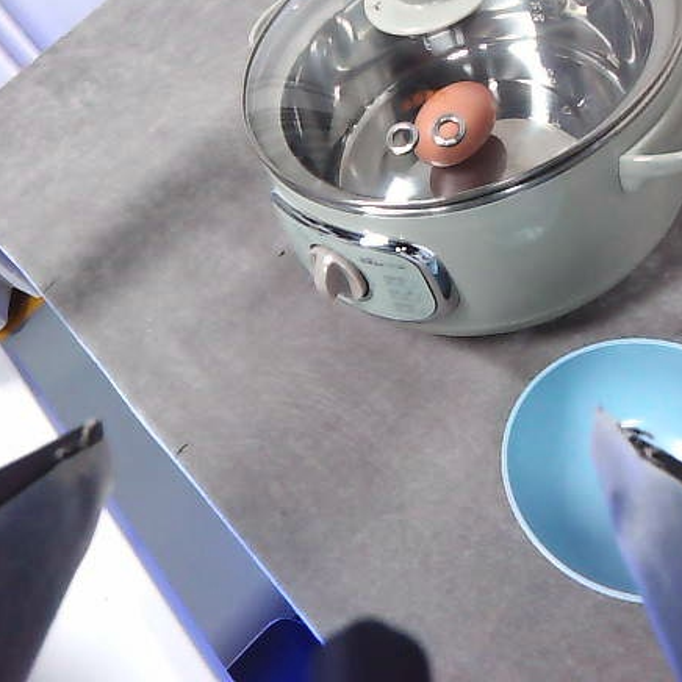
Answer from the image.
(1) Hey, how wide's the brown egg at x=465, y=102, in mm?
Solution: Approximately 55mm.
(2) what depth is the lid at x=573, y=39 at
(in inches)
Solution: Approximately 16.7in.
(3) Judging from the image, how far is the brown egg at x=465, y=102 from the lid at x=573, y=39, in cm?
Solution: Approximately 7.8cm.
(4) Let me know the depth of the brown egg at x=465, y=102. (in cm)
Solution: Approximately 41.3cm.
